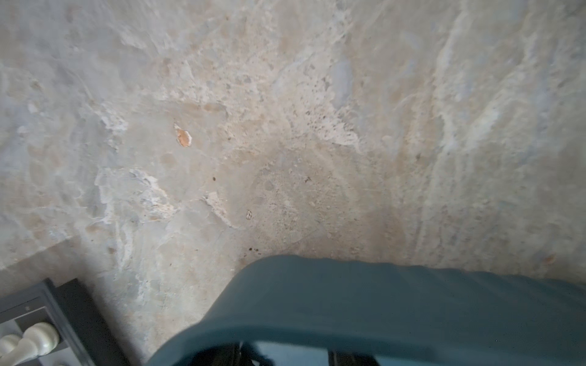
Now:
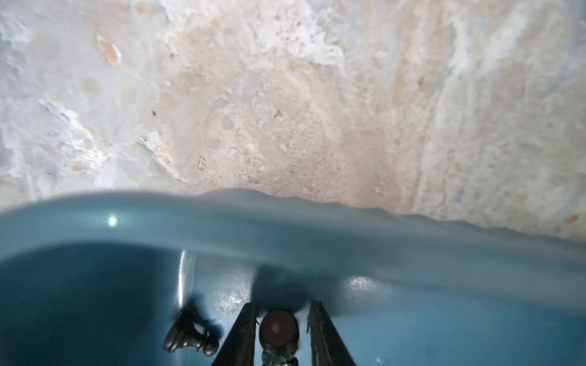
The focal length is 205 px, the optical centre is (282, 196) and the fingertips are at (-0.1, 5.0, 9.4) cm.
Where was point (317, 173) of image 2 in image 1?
[338, 222]
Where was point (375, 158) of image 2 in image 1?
[384, 212]
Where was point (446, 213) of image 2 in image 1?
[443, 254]
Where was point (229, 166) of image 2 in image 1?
[269, 216]
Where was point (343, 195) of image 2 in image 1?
[359, 239]
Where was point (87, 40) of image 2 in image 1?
[167, 128]
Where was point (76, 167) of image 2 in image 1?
[153, 217]
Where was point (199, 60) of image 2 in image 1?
[249, 142]
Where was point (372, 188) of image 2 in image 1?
[382, 233]
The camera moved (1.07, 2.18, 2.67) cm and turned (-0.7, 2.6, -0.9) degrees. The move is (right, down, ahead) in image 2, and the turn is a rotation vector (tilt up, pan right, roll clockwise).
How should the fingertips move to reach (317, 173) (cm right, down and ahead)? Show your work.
In image 1: (338, 222)
Lens distortion: small
Without the rotation = (338, 222) rotated by (0.7, -2.6, 0.9) degrees = (328, 220)
Parallax in y = 220 - 173 = 47 px
Pixels from centre = 220 - 196 = 24 px
Depth = (focal length · move down - pixels from centre · move ahead) / parallax = (205 · 2.18 - 24 · 2.67) / 47 = (446.9 - 64.08) / 47 = 382.82 / 47 = 8.1 cm
Right of the camera = (x - centre x) · depth / focal length = (317 - 282) · 8.1 / 205 = 1.4 cm
Down from the camera = (y - centre y) · depth / focal length = (173 - 196) · 8.1 / 205 = -0.9 cm
From the fingertips = (right, down, depth) - fingertips = (1.4, -0.9, 8.1) - (-0.1, 5.0, 9.4) = (1.5, -5.9, -1.3) cm
Would the fingertips close on that exact spot? no
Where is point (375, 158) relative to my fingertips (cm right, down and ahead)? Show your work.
In image 1: (384, 212)
Lens distortion: small, but non-square pixels can throw off triangulation
Depth ≈ 8.4 cm
Right of the camera = (x - centre x) · depth / focal length = (375 - 282) · 8.4 / 205 = 3.8 cm
Down from the camera = (y - centre y) · depth / focal length = (158 - 196) · 8.4 / 205 = -1.6 cm
From the fingertips = (right, down, depth) - fingertips = (3.8, -1.6, 8.4) - (-0.1, 5.0, 9.4) = (3.9, -6.6, -1.0) cm
Would the fingertips close on that exact spot? no
